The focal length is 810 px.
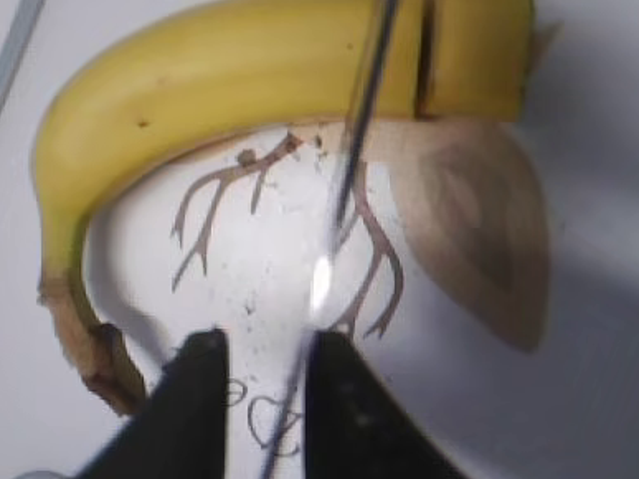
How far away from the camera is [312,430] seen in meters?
0.11

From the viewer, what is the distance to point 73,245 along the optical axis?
223 millimetres

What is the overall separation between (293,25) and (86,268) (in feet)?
0.33

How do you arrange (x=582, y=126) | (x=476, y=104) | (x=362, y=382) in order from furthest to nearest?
(x=582, y=126) → (x=476, y=104) → (x=362, y=382)

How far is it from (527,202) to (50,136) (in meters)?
0.13

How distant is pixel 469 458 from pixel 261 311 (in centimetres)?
6.8

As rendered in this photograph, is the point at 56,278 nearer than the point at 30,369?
Yes

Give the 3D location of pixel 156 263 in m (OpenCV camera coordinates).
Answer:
(-0.049, 0.007, 0.240)

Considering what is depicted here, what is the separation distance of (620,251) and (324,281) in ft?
0.25

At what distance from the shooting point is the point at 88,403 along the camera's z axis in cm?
24.5

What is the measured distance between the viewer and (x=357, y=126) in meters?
0.23

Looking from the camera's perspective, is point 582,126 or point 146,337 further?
point 146,337

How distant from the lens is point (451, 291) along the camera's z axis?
22.5cm

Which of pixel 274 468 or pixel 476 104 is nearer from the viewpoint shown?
pixel 476 104

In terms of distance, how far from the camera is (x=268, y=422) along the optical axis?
0.770ft

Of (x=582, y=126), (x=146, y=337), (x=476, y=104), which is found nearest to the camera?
(x=476, y=104)

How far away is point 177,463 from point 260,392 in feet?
0.50

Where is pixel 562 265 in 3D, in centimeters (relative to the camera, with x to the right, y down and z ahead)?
(6.3, 0.6, 22.1)

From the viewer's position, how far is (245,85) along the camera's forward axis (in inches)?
7.93

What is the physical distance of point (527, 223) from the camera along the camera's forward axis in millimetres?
221

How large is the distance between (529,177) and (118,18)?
13.0 cm

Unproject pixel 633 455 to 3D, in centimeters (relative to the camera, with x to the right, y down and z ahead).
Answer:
(7.9, 5.4, 21.9)

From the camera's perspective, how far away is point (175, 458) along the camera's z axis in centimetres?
8.4
